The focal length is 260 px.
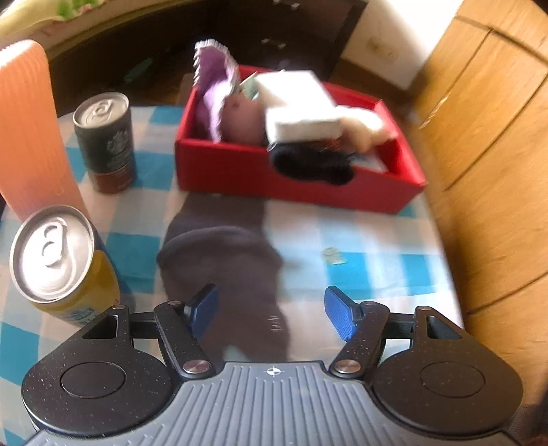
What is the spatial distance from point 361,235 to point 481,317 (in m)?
0.419

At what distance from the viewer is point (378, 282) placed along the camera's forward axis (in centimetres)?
25.3

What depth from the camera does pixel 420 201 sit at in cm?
33.9

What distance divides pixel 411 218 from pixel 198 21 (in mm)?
923

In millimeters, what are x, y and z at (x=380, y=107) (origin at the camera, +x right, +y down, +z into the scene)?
(165, -191, 338)

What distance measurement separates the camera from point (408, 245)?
0.290m

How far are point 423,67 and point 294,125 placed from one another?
51.08 inches

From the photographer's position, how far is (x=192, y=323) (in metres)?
0.092

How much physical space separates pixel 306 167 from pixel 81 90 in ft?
1.759

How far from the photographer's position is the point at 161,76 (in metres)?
0.751

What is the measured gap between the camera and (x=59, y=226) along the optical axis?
85mm

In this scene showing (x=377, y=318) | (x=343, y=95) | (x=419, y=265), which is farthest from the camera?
(x=343, y=95)

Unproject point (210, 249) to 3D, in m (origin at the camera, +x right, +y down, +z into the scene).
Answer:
(-0.055, 0.016, 0.219)

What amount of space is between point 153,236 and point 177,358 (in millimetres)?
169

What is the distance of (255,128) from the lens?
0.205 metres

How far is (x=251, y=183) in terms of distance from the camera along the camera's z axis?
0.232 meters

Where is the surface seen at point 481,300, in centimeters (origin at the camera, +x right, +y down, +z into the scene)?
(46.6, 15.4, 41.6)

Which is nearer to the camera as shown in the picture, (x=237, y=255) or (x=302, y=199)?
(x=237, y=255)

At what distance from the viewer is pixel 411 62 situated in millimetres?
965

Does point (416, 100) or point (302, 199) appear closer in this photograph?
point (302, 199)

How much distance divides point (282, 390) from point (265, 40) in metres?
1.065

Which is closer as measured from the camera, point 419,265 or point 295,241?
point 295,241

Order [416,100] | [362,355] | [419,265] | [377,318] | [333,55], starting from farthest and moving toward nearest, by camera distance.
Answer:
[416,100] > [333,55] > [419,265] > [377,318] > [362,355]
